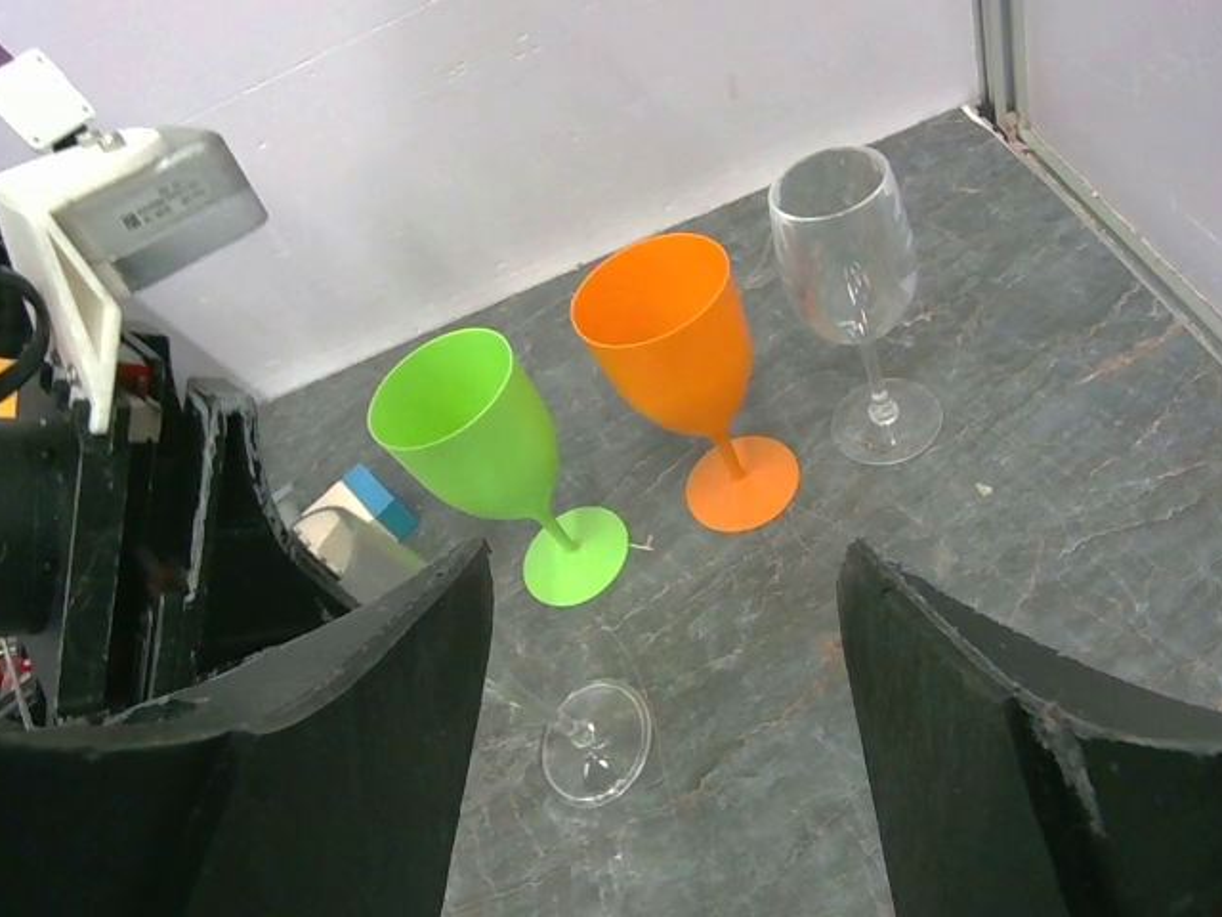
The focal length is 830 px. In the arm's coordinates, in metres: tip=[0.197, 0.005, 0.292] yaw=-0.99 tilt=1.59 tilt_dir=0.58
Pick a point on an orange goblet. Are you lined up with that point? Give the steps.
Orange goblet: at (686, 333)
Spot straight below the gripper: (903, 898)
Gap right in the image ≈ -0.039 m
Gap up in the image ≈ 0.209 m
Image right, in the arm's axes = (cos(yaw), sin(yaw)) = (cos(-0.99), sin(-0.99)) = (0.549, -0.836)
Image up, in the arm's axes = (-sin(yaw), cos(yaw)) = (0.836, 0.549)
Move = gap right × image right + gap up × image up = -0.039 × (0.549, -0.836) + 0.209 × (0.836, 0.549) = (0.153, 0.147) m
New position = tip + move = (0.197, 0.005) + (0.153, 0.147) = (0.350, 0.152) m
Length of the move = √(0.153² + 0.147²) = 0.212 m
Lined up (within 0.02 m)? 0.212 ≥ 0.02, so no
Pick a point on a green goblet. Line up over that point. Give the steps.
Green goblet: at (432, 400)
Spot straight below the gripper: (903, 898)
Gap right in the image ≈ -0.194 m
Gap up in the image ≈ 0.234 m
Image right, in the arm's axes = (cos(yaw), sin(yaw)) = (cos(-0.99), sin(-0.99)) = (0.549, -0.836)
Image up, in the arm's axes = (-sin(yaw), cos(yaw)) = (0.836, 0.549)
Move = gap right × image right + gap up × image up = -0.194 × (0.549, -0.836) + 0.234 × (0.836, 0.549) = (0.089, 0.291) m
New position = tip + move = (0.197, 0.005) + (0.089, 0.291) = (0.286, 0.296) m
Length of the move = √(0.089² + 0.291²) = 0.304 m
Lined up before the move (within 0.02 m)? 0.304 ≥ 0.02, so no
